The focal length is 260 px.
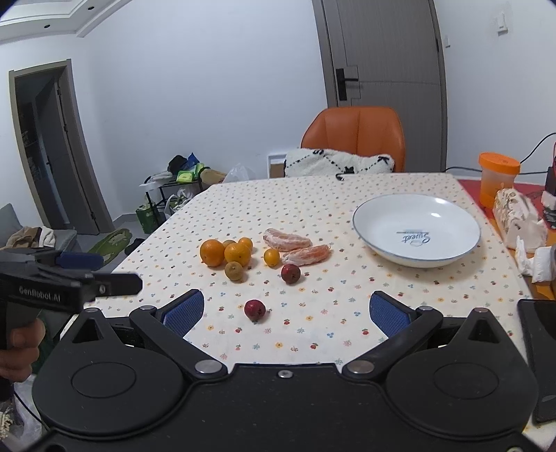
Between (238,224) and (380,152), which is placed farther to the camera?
(380,152)

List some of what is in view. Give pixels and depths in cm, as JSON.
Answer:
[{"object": "grey door", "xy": [386, 52], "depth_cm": 137.3}, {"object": "orange cup", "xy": [498, 177], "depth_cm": 38.5}, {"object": "black-and-white cushion", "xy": [339, 162], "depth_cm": 100.4}, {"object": "orange chair", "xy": [354, 134], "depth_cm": 105.9}, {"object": "bench", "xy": [313, 195], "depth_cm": 59.3}]

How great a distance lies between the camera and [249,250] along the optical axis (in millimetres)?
385

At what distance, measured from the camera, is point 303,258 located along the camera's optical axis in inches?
14.26

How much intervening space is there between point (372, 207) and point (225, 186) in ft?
1.502

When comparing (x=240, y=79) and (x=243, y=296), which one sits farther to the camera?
(x=240, y=79)

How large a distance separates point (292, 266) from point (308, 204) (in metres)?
0.239

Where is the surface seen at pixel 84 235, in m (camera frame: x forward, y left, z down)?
(2.587, 2.556, 0.072)

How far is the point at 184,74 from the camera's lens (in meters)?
1.716

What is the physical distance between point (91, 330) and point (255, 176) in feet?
6.246

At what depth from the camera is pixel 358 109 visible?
105.2cm

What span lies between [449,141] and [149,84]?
8.076 feet

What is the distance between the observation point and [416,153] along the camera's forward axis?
1681 millimetres

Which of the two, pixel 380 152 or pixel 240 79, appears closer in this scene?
pixel 380 152

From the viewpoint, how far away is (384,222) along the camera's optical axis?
423 mm

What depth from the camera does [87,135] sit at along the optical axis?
80.56 inches

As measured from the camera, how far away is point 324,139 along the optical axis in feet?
3.608

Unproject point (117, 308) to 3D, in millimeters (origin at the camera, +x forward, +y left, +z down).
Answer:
(327, 258, 121)
